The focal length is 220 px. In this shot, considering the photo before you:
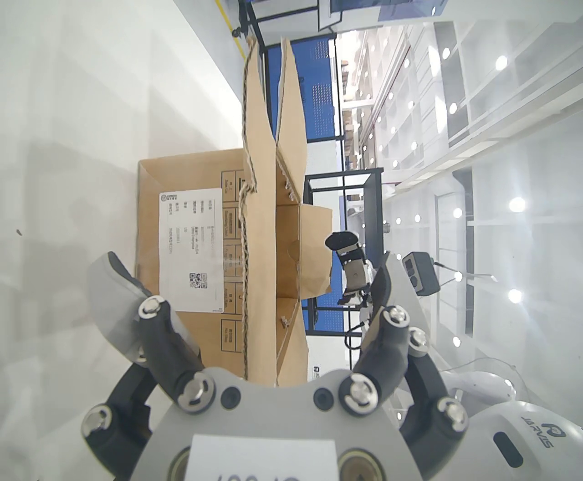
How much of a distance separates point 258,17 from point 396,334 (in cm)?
380.9

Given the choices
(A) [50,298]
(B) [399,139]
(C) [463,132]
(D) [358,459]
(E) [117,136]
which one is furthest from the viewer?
(B) [399,139]

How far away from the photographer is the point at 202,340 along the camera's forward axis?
8.85 inches

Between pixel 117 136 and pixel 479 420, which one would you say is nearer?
pixel 117 136

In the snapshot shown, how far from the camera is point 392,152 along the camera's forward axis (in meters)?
5.125

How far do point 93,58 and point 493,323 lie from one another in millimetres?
5904

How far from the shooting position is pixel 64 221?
0.556ft

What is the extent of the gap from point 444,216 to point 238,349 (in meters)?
5.819

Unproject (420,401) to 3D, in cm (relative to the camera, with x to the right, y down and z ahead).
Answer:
(4.6, 5.1, 6.7)

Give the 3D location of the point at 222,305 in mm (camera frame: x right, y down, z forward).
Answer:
(-57, 63, 223)

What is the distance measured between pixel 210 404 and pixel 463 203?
18.638ft

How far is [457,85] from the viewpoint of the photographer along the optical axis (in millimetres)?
3668

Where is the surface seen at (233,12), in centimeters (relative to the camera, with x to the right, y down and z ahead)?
(-46.3, -238.8, 208.1)

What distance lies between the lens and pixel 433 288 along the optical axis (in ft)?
1.059

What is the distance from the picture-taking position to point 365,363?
6.6 cm

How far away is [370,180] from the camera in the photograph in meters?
1.085

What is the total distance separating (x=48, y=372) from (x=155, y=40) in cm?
38.2

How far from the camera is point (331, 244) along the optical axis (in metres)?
0.409

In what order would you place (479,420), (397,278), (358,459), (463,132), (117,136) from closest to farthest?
(358,459), (397,278), (117,136), (479,420), (463,132)

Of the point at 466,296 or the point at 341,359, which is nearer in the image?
the point at 341,359

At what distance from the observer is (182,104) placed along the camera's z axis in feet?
1.075

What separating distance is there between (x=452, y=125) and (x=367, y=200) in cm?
439.8

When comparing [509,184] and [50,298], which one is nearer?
[50,298]
